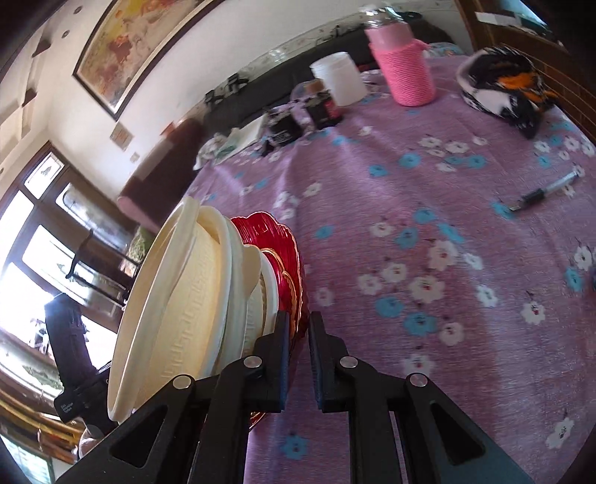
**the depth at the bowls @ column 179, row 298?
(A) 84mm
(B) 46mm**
(A)

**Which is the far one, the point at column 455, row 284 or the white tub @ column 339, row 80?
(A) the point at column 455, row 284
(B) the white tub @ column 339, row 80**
(B)

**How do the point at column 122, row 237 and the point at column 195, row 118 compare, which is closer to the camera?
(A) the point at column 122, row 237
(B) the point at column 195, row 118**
(B)

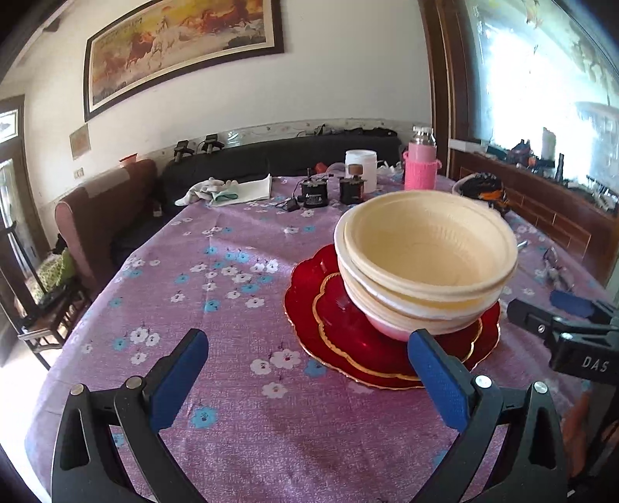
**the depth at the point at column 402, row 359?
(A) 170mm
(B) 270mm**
(A)

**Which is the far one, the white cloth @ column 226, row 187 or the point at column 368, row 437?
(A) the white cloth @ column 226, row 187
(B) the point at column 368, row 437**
(A)

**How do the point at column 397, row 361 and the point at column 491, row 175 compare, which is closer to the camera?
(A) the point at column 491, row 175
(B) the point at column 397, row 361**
(B)

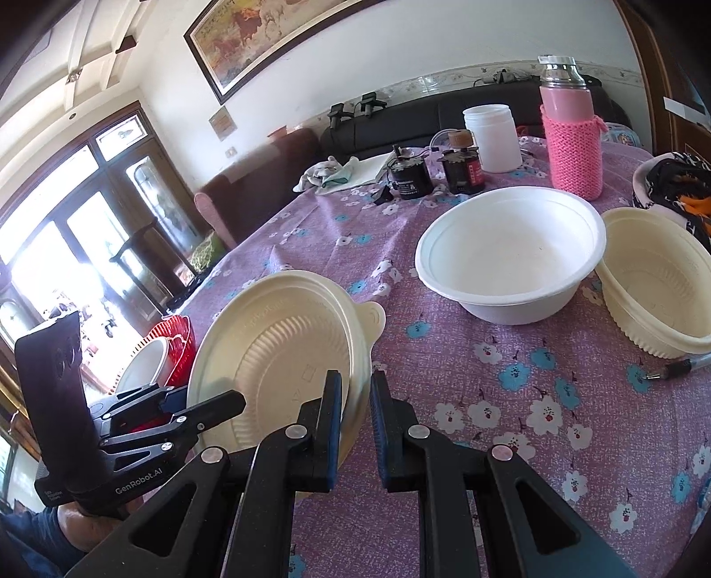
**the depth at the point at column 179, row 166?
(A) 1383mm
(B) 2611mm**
(B)

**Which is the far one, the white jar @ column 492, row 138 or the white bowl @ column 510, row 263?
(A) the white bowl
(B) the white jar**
(B)

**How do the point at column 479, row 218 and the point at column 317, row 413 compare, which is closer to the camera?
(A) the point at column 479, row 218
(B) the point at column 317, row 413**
(B)

